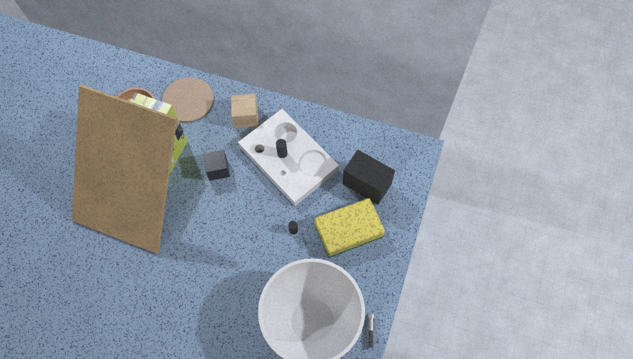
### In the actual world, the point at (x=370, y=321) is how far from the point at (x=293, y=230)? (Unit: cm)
18.6

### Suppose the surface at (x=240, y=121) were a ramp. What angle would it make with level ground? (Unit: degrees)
90

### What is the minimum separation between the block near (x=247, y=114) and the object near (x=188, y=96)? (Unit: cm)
4.0

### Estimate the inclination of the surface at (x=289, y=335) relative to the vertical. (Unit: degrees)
45

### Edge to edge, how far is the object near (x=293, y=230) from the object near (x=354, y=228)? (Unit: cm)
2.8

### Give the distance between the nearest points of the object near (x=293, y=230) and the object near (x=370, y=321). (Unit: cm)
17.3

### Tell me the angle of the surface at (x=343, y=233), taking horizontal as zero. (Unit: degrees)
0

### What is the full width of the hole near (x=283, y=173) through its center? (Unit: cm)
1.0

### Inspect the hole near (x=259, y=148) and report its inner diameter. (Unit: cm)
1.7

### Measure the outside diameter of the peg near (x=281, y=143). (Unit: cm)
1.8

